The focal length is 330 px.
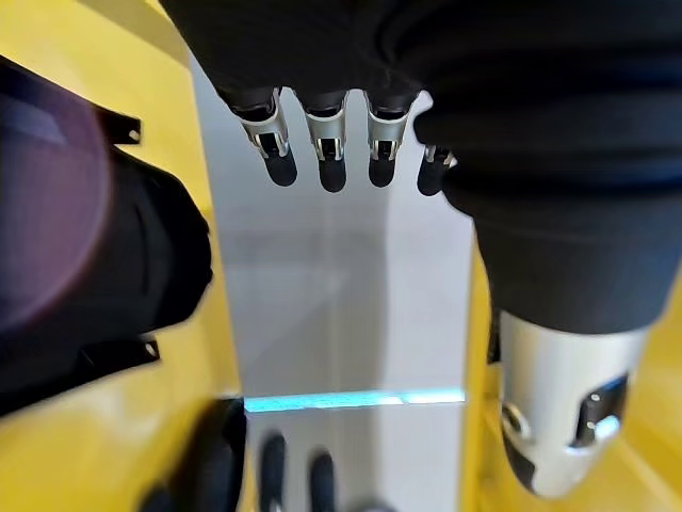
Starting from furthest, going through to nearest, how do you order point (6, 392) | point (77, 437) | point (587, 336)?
point (77, 437) → point (6, 392) → point (587, 336)

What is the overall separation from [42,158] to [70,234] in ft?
0.118

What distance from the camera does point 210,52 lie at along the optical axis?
0.077 metres

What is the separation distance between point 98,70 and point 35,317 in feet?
0.468

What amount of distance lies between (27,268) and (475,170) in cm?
18.3

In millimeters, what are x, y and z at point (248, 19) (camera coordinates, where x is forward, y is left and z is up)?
(67, 20, 52)

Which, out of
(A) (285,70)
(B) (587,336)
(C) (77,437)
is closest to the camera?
(B) (587,336)

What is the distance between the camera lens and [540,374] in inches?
2.45

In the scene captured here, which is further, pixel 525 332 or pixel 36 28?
pixel 36 28

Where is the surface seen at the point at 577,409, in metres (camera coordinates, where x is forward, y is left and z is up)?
(0.063, -0.043, -0.025)

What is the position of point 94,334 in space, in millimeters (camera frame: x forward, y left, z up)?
(180, 137, -32)

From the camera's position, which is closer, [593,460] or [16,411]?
[593,460]

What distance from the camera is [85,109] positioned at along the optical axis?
17.7cm

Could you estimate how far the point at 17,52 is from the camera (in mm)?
142

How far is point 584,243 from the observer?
0.155ft

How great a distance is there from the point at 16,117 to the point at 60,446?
0.158 meters

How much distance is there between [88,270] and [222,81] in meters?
0.146

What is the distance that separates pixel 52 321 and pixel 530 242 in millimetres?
198

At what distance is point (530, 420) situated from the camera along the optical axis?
6.7 cm

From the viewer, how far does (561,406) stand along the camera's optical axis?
0.063 m

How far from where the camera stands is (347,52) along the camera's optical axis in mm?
67

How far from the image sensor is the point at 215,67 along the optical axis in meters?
0.081

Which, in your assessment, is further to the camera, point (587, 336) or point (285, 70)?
point (285, 70)
